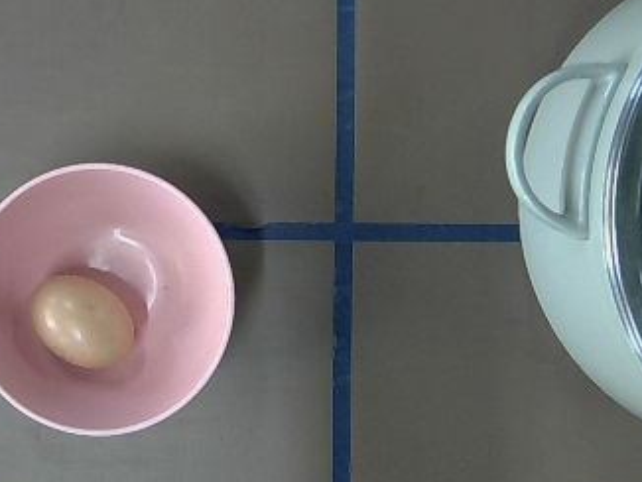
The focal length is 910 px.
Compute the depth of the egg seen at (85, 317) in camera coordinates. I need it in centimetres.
46.1
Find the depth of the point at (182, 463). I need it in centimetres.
50.8
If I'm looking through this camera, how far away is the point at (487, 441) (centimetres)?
51.7
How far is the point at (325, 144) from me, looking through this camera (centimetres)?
49.8
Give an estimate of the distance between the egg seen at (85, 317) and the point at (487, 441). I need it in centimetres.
22.8
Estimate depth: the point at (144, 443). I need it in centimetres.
50.6
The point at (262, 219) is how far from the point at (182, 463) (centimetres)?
14.3
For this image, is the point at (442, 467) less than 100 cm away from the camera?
yes
